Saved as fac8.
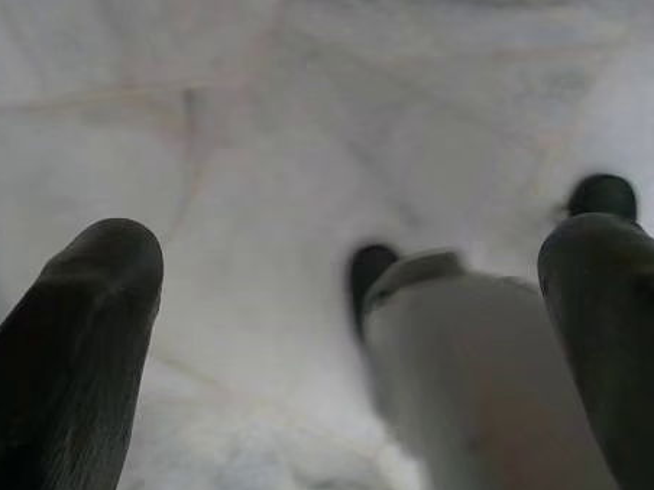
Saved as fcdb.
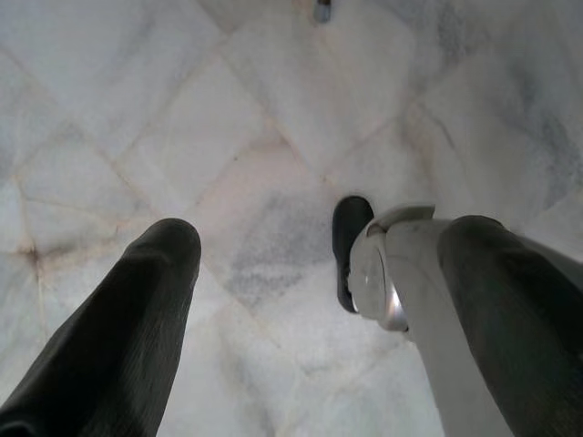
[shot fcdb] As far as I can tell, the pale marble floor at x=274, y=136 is 0.588 meters from the camera.
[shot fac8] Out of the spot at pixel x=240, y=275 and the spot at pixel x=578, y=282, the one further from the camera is the spot at pixel x=240, y=275.
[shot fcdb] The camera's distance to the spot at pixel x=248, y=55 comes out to 0.576 meters.
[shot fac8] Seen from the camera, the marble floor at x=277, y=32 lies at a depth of 0.586 meters.
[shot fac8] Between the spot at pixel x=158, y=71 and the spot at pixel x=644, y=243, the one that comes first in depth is the spot at pixel x=644, y=243.
